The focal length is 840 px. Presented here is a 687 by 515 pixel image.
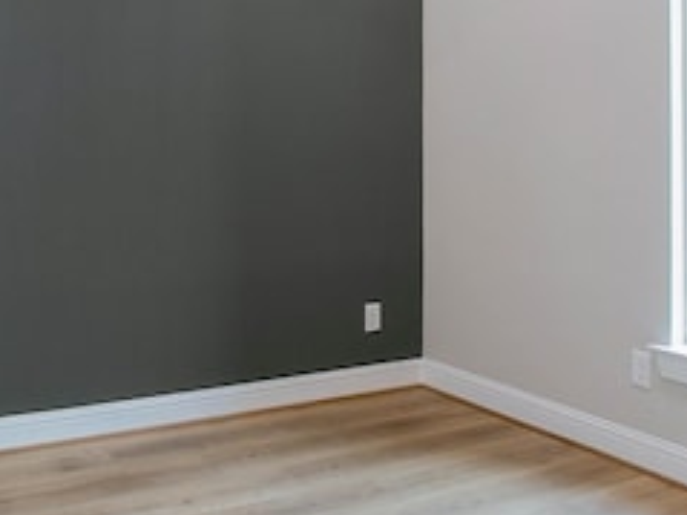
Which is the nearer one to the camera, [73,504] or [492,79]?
[73,504]

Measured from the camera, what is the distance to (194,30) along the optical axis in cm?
335

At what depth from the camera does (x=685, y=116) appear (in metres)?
2.92

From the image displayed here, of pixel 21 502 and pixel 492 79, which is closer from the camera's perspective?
pixel 21 502

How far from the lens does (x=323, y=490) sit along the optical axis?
2.88 metres

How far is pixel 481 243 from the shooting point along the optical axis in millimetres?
3752

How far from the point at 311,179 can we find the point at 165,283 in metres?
0.81

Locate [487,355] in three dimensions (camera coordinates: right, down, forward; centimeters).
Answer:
(60, 40, 377)

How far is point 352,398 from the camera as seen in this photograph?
12.8ft

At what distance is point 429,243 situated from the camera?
4.04 m

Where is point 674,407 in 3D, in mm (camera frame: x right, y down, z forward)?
(1091, 479, 3007)

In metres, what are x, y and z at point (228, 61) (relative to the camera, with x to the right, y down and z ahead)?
(-0.49, -0.84, 3.45)

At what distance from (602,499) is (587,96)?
1.39m

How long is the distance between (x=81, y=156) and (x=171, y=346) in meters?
0.86

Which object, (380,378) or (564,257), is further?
(380,378)

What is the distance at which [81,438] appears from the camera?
3248 mm

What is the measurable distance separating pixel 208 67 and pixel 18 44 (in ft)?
2.56

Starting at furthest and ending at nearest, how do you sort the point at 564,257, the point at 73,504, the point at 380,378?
the point at 380,378, the point at 564,257, the point at 73,504

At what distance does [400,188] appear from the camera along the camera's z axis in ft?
13.1

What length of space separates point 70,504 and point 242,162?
1515mm

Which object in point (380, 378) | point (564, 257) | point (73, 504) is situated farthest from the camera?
point (380, 378)

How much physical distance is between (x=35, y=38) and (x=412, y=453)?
2092mm

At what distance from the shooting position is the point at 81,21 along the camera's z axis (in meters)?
3.09
